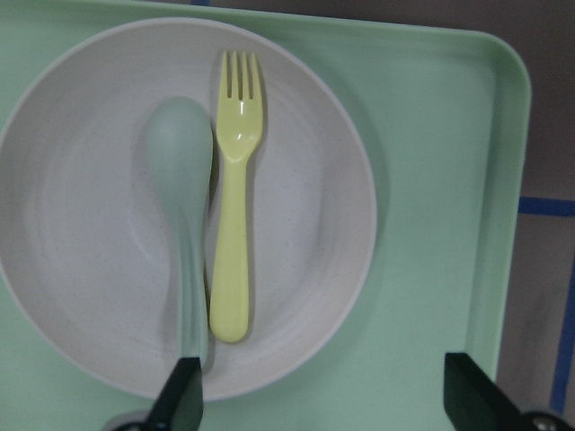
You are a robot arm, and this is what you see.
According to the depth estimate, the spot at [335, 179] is 0.232m from the camera.
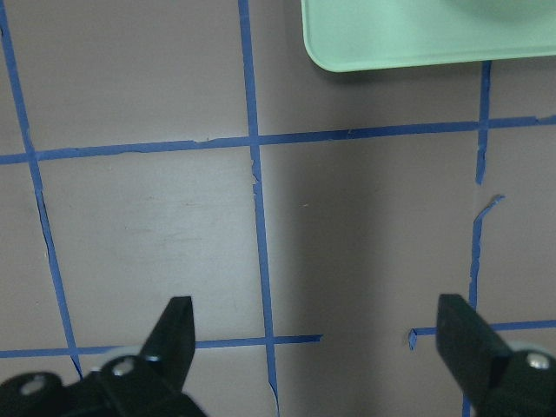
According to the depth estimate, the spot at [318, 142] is 0.430m from the camera.
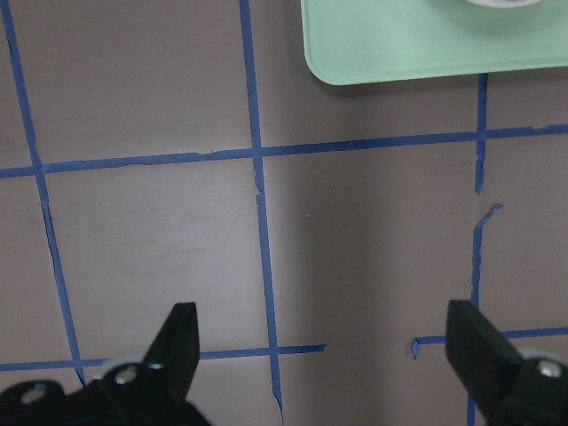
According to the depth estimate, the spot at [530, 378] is 0.096m from the camera.
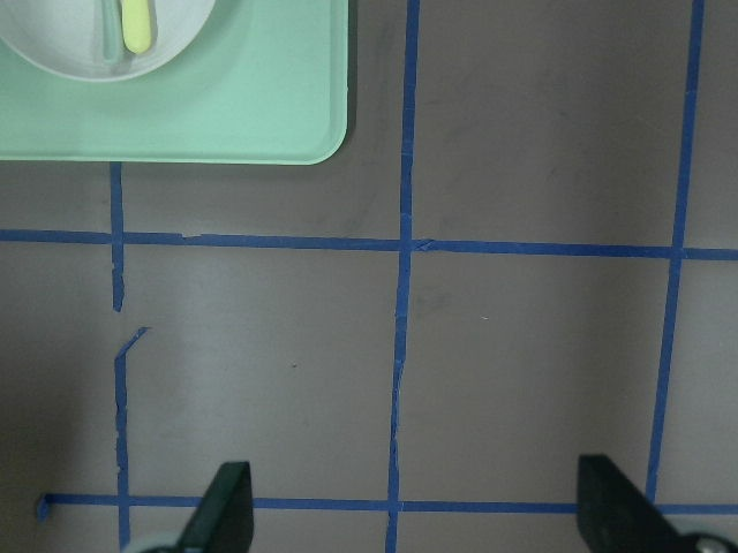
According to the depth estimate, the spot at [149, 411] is 0.476m from the camera.
